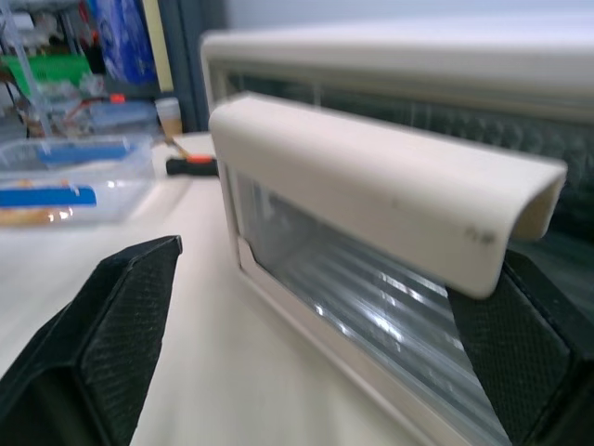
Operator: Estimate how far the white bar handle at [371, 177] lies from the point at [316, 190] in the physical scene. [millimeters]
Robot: 25 mm
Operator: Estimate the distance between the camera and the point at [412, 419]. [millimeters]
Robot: 173 mm
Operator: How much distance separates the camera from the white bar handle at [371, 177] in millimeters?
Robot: 91 mm
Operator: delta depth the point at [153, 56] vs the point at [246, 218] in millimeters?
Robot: 680 mm
